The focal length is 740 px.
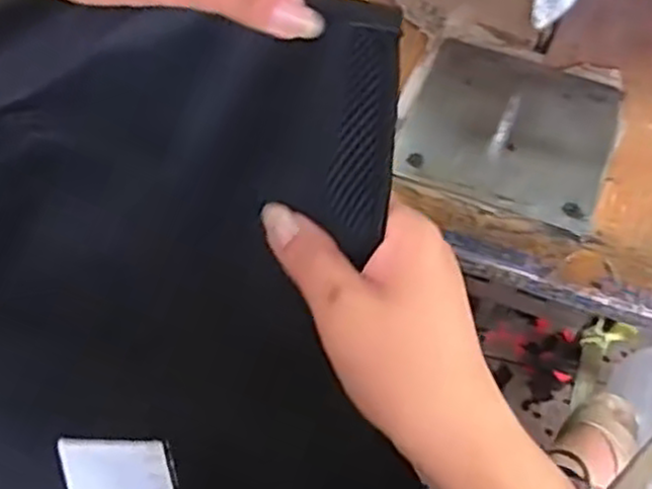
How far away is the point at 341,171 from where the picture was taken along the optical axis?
0.997 feet

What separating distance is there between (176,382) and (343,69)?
198 millimetres

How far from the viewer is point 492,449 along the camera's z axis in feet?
0.854

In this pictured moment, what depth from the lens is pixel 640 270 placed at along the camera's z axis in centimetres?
41.0

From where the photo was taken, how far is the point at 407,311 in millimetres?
272

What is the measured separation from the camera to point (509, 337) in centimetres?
123.0

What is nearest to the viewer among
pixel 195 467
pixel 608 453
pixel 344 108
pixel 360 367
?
pixel 360 367

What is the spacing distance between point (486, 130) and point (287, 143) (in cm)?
19.1

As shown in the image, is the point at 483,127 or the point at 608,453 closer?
the point at 483,127

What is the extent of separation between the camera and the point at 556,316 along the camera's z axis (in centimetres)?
122.4

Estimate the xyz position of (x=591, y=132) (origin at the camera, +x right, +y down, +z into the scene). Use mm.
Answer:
(170, -71, 466)

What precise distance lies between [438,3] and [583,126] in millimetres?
141

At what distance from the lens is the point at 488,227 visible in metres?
0.423

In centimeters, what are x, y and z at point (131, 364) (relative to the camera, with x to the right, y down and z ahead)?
(-10.1, 6.4, 39.4)

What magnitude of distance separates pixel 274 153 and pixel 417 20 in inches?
9.59

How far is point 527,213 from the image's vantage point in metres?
0.430

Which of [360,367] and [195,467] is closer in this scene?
[360,367]

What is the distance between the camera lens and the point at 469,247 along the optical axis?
16.33 inches

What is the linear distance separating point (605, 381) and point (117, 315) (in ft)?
2.933

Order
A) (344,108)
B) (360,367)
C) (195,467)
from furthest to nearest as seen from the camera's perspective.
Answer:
1. (195,467)
2. (344,108)
3. (360,367)

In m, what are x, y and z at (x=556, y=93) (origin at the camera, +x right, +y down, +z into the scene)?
(0.153, -0.099, 0.485)
